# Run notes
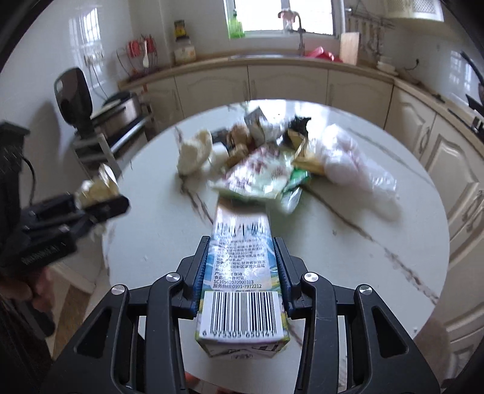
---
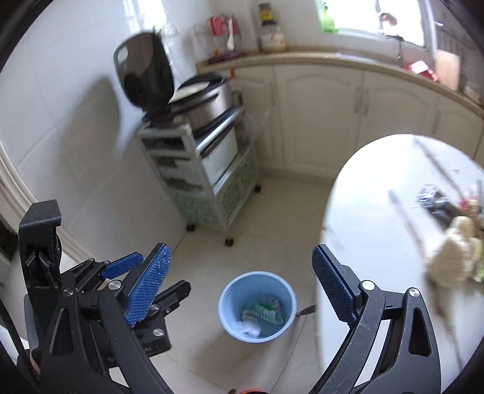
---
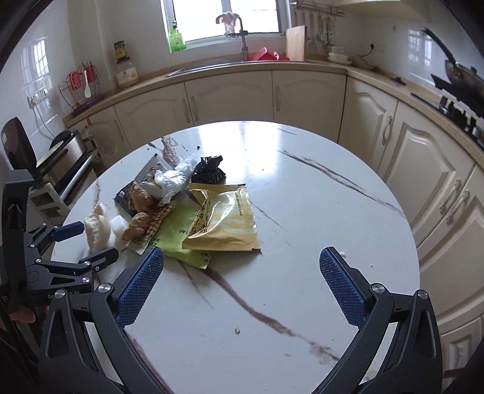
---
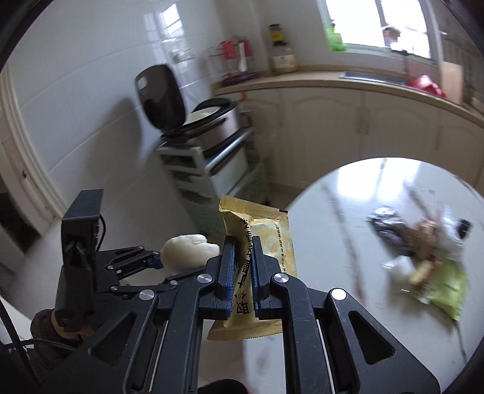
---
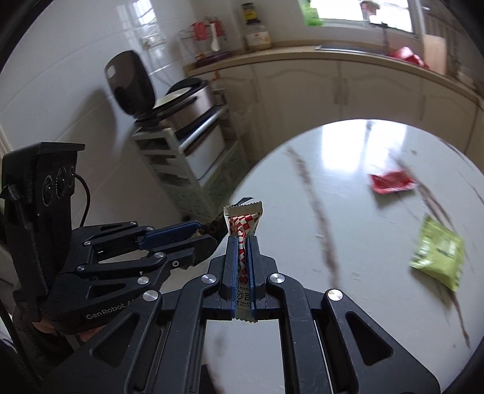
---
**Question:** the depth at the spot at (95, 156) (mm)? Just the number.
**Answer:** 607

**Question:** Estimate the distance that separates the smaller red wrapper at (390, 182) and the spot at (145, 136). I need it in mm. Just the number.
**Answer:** 779

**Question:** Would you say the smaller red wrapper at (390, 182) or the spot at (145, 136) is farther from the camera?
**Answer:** spot at (145, 136)

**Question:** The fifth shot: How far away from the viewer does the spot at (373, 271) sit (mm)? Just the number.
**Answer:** 132

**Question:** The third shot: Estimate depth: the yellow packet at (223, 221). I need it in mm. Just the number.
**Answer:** 194

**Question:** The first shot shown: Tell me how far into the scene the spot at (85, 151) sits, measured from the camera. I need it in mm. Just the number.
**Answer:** 672

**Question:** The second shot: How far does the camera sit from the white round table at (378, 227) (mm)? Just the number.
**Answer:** 153

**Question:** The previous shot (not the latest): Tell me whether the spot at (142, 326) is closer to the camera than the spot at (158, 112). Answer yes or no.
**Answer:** yes

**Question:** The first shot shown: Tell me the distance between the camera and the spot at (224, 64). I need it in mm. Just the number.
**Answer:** 773

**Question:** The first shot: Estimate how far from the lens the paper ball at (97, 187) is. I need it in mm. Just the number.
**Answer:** 146

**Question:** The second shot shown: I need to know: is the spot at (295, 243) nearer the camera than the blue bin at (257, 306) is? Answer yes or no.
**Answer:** no

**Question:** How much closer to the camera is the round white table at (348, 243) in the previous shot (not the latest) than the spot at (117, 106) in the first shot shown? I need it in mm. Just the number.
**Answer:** 432

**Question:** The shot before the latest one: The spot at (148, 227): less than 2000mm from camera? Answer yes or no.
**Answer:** yes

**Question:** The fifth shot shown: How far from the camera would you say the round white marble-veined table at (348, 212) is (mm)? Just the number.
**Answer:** 182

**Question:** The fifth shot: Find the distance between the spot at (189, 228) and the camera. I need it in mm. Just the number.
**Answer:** 155

